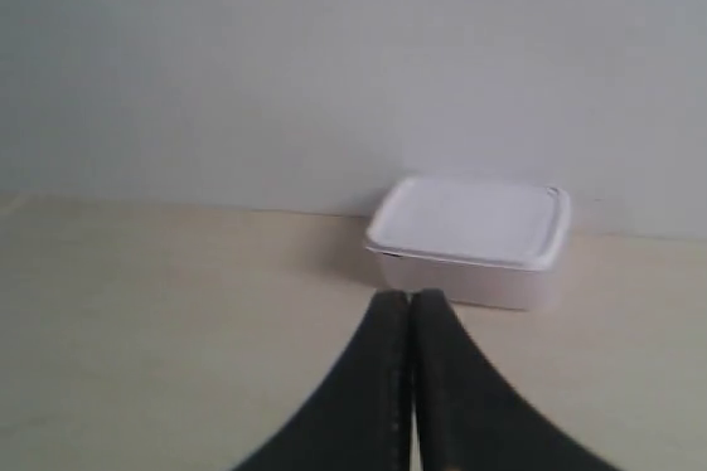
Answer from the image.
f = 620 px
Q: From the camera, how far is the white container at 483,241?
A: 63.7cm
